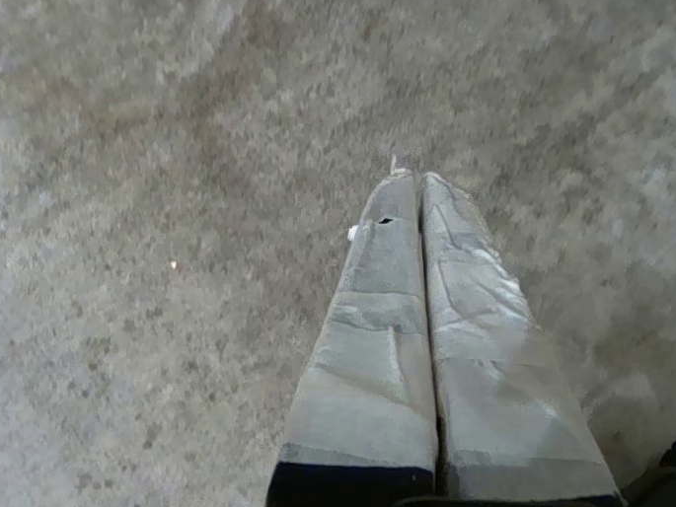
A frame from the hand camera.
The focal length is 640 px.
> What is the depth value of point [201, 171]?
approximately 59.8 cm
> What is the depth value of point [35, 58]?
approximately 60.2 cm
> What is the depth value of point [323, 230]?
approximately 59.7 cm
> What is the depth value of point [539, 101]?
approximately 61.1 cm
